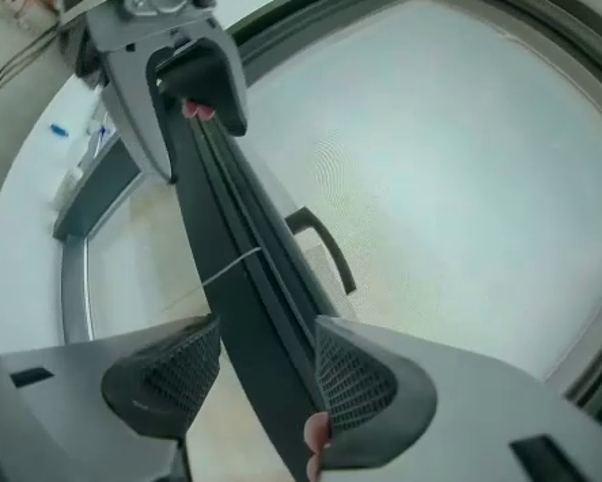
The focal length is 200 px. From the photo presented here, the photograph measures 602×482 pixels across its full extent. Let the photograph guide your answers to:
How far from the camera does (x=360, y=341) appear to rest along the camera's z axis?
8.1 cm

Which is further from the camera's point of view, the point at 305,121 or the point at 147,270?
the point at 147,270

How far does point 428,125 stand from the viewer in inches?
10.81

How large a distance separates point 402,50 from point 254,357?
0.591m

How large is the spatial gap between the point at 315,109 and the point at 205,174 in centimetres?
23.5

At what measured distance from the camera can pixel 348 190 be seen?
0.294m

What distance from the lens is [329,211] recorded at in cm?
29.6

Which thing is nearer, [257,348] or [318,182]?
[257,348]

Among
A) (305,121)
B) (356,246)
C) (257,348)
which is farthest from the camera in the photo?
(305,121)

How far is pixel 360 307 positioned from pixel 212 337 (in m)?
0.205

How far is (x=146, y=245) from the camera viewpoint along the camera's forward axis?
1.447 feet

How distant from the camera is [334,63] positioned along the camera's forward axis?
34.7 cm

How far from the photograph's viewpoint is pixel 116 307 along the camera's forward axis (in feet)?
1.418

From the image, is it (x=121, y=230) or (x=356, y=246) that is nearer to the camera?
(x=356, y=246)

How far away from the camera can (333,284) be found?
0.901ft

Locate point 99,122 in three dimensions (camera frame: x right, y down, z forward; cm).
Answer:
(-85.7, -50.1, 53.4)

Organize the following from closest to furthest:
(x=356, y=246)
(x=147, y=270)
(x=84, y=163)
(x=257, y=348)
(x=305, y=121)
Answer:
(x=257, y=348) < (x=356, y=246) < (x=305, y=121) < (x=147, y=270) < (x=84, y=163)

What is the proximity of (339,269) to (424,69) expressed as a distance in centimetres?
40.5

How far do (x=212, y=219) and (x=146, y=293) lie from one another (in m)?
0.339

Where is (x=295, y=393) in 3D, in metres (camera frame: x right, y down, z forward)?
(-0.001, 0.155, 0.188)

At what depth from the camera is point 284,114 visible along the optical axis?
35.4 cm

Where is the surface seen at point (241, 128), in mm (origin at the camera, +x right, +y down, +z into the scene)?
(-55, -107, 170)

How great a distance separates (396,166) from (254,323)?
28.1 centimetres
